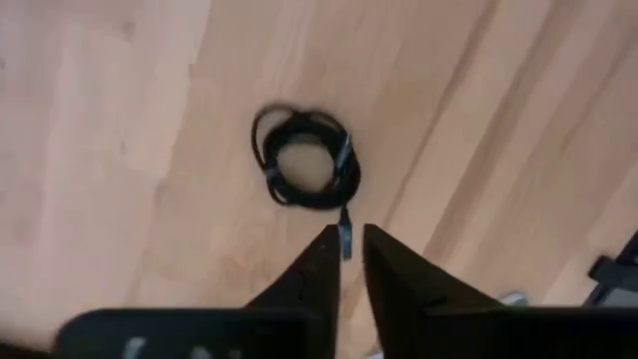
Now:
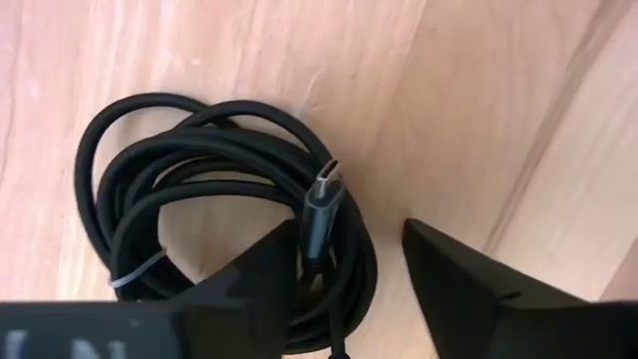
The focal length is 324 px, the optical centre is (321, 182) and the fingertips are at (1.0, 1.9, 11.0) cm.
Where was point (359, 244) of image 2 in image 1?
[355, 166]
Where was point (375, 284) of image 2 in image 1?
[359, 181]
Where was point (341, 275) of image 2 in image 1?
[350, 175]
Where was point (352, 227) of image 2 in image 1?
[352, 159]
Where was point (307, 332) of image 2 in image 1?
[335, 199]
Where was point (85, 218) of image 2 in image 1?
[255, 155]
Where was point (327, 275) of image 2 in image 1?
[341, 176]
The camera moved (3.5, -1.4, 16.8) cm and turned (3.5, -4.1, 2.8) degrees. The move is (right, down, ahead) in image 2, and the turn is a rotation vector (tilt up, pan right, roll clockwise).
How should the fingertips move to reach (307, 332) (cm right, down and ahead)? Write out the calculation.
Same point in image 1: (335, 199)
Lens distortion: small
Without the rotation = (335, 199) rotated by (-3.5, 4.1, -2.8) degrees = (360, 218)
Shift in y = 218 - 332 = -114 px
Pixels from centre = 218 - 182 = 36 px
Depth = (focal length × move down - pixels from centre × move ahead) / shift = (324 × (-1.4) - 36 × 16.8) / (-114) = (-453.6 - 604.8) / (-114) = -1058.4 / (-114) = 9.3 cm
Right of the camera = (x - centre x) × depth / focal length = (307 - 321) × 9.3 / 324 = -0.4 cm
Down from the camera = (y - centre y) × depth / focal length = (332 - 182) × 9.3 / 324 = 4.3 cm
Offset = (right, down, depth) - fingertips = (-0.4, 4.3, 9.3) - (1.0, 1.9, 11.0) = (-1.4, 2.4, -1.7) cm
Between the fingers? maybe
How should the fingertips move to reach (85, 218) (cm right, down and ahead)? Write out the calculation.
Same point in image 1: (255, 155)
Lens distortion: small
Without the rotation = (255, 155) rotated by (-3.5, 4.1, -2.8) degrees = (278, 178)
Shift in x = 278 - 85 = 193 px
Pixels from centre = 278 - 321 = -43 px
Depth = (focal length × move right - pixels from centre × move ahead) / shift = (324 × 3.5 - (-43) × 16.8) / 193 = (1134 - (-722.4)) / 193 = 1856.4 / 193 = 9.6 cm
Right of the camera = (x - centre x) × depth / focal length = (85 - 321) × 9.6 / 324 = -7.0 cm
Down from the camera = (y - centre y) × depth / focal length = (218 - 182) × 9.6 / 324 = 1.1 cm
Offset = (right, down, depth) - fingertips = (-7.0, 1.1, 9.6) - (1.0, 1.9, 11.0) = (-8.0, -0.8, -1.4) cm
Between the fingers? no
